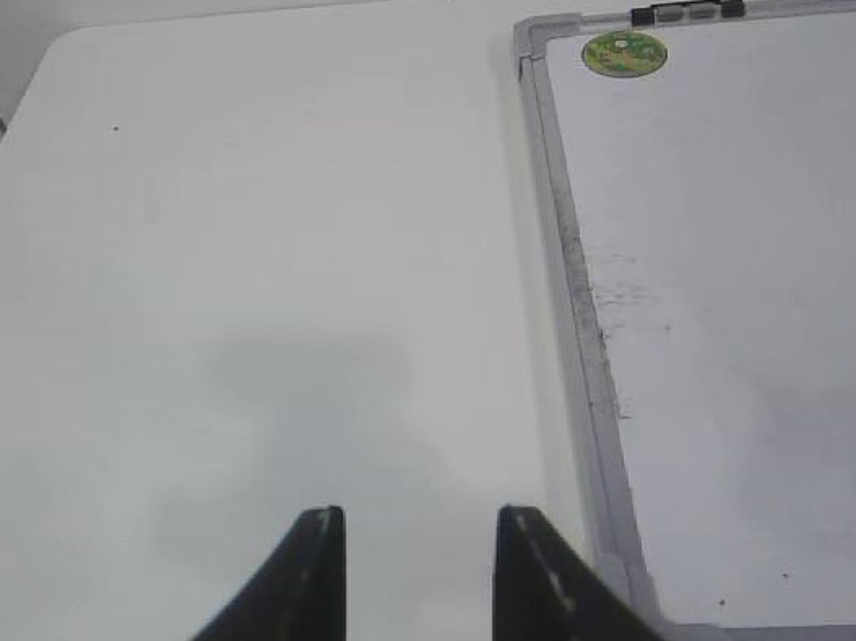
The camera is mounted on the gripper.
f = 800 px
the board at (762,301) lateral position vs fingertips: 0.174 metres right
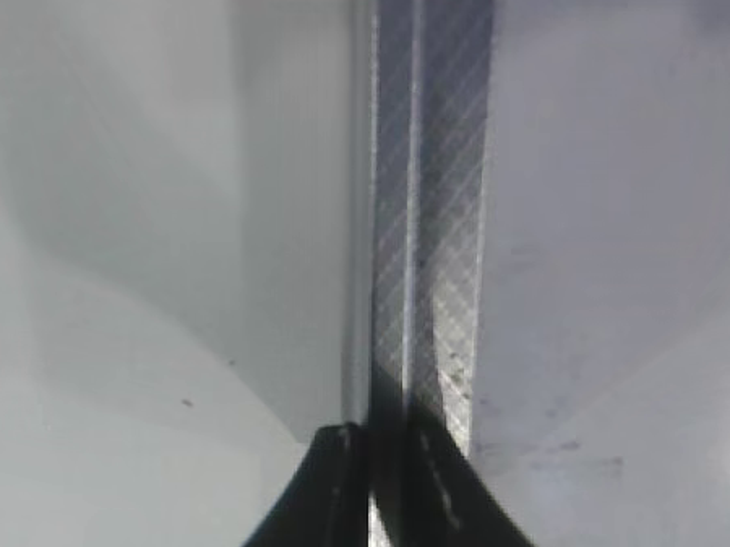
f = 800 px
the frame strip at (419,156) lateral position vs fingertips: 0.004 metres right
